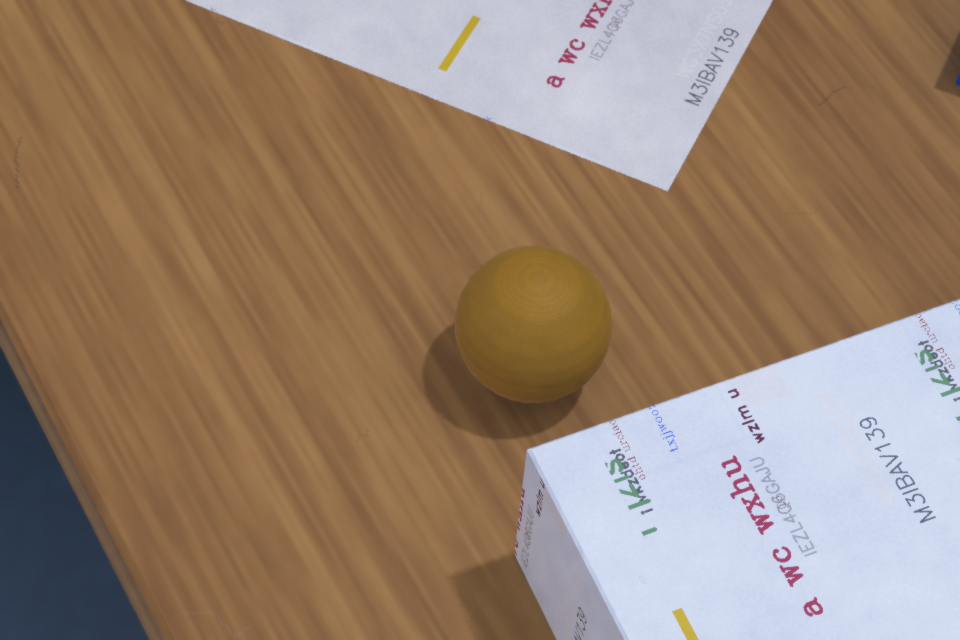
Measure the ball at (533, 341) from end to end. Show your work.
Physical span: about 4.2 cm
Edge pixels: (533, 246), (533, 402)
Span in pixels = 402 - 246 = 156 px
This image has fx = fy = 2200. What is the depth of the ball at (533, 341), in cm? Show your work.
Distance from the camera = focal length * physical span / span in pixels = 2200 * 4.2 / 156 = 59.2 cm
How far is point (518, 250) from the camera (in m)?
0.592
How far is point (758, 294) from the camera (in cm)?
63.5
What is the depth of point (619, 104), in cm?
67.3
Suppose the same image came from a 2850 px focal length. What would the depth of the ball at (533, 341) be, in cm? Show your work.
Distance from the camera = focal length * physical span / span in pixels = 2850 * 4.2 / 156 = 76.7 cm
